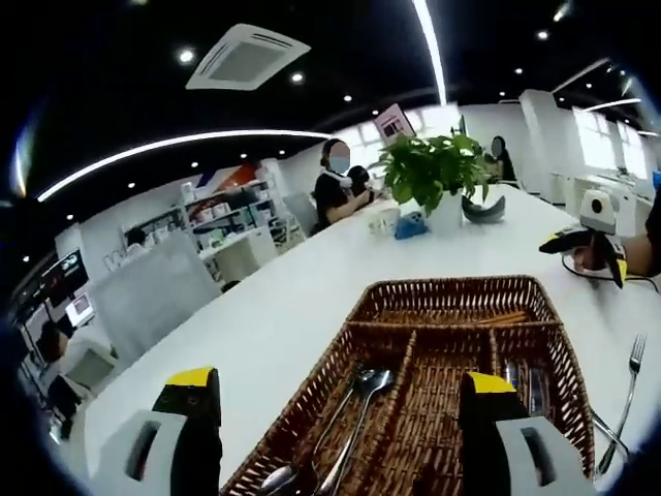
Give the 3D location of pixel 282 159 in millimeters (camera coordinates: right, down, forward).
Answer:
(-1521, -2753, 4900)

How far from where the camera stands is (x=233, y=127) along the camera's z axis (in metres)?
2.697

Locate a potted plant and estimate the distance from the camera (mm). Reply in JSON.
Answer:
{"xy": [439, 176], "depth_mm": 512}

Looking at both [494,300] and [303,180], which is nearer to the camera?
[494,300]

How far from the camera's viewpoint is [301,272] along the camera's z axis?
64.1 cm

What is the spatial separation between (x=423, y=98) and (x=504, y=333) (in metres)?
4.868

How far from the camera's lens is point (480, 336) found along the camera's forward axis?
7.20 inches

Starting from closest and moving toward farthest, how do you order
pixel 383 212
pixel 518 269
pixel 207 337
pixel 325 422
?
pixel 325 422, pixel 518 269, pixel 207 337, pixel 383 212

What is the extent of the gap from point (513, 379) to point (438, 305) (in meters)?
0.160

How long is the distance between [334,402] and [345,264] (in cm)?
43.3

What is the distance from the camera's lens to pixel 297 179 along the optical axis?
4.949 meters

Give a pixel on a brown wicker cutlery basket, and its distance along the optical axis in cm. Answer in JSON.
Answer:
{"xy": [444, 285], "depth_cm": 27.7}

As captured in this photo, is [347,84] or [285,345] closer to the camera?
[285,345]

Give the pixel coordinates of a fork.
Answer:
(634, 366)

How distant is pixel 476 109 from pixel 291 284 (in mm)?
4889

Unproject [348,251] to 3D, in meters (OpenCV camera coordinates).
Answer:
(0.020, -0.053, 0.697)

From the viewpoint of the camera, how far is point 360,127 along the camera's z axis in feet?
13.084

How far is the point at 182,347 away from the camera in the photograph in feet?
1.303

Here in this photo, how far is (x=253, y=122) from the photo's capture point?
2.833 meters

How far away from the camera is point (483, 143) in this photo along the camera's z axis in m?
3.113
